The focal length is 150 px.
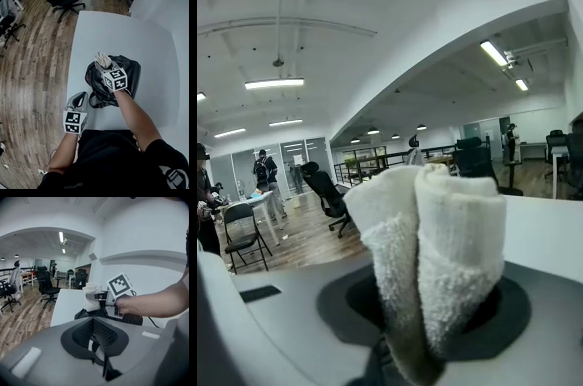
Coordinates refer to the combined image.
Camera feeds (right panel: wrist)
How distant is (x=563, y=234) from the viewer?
7.78 inches

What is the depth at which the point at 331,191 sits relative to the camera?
6.648 feet

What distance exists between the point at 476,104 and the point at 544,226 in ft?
17.948

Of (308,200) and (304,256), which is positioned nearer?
(304,256)

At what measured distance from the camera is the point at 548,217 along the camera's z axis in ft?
0.898

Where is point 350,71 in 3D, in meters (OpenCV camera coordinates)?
(-1.225, -3.150, 3.346)

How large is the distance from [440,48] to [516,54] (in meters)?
2.253

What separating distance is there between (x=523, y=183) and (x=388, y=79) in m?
3.412

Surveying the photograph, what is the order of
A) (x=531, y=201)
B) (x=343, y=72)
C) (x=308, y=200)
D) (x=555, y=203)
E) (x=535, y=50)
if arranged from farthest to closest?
(x=308, y=200) > (x=343, y=72) > (x=535, y=50) > (x=531, y=201) > (x=555, y=203)

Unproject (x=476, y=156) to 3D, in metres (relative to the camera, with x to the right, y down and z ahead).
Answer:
(1.070, -0.448, 1.634)

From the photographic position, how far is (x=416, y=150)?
6.673ft

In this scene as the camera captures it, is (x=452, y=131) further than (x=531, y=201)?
Yes

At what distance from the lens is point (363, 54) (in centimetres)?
261.7

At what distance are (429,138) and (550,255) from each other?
5.251m

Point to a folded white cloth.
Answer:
[426,247]

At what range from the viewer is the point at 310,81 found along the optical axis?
3.856m

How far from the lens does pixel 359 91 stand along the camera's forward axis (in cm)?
315.9

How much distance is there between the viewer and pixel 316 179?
1.895 metres
